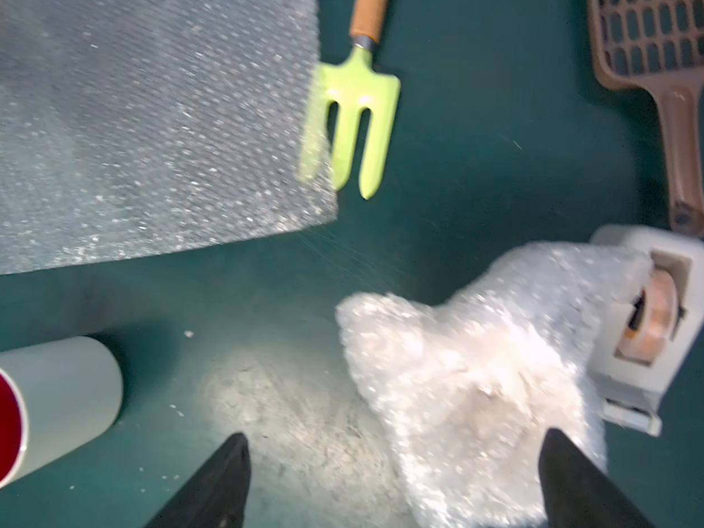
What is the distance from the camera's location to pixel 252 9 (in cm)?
32.0

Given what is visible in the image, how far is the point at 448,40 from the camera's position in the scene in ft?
0.933

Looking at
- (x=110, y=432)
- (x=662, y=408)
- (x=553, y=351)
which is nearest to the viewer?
(x=553, y=351)

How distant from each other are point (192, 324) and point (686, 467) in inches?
14.88

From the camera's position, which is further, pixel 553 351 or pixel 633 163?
pixel 633 163

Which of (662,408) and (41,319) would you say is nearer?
(662,408)

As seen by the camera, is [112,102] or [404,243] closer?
[404,243]

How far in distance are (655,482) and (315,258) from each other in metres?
0.281

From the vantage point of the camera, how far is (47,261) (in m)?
0.370

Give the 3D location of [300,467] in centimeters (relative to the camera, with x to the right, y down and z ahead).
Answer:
(-3.9, 15.0, 30.8)

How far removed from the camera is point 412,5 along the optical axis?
29.2 cm

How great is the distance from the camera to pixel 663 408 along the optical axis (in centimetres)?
24.2

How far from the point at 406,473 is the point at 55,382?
0.262 metres

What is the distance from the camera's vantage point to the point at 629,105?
0.249 m

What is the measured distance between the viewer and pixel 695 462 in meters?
0.237

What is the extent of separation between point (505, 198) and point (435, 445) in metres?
0.171

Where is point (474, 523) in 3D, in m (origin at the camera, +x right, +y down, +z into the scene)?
(0.059, 0.115, 0.179)

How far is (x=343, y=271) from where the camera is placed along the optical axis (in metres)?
0.301

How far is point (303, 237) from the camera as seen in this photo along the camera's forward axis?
0.309 m

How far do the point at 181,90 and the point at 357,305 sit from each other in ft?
0.856

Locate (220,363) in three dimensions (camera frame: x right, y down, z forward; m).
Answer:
(-0.107, 0.077, 0.328)

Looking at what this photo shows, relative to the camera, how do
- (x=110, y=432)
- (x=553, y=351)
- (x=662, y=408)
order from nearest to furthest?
(x=553, y=351) → (x=662, y=408) → (x=110, y=432)

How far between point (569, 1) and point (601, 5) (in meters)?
0.022
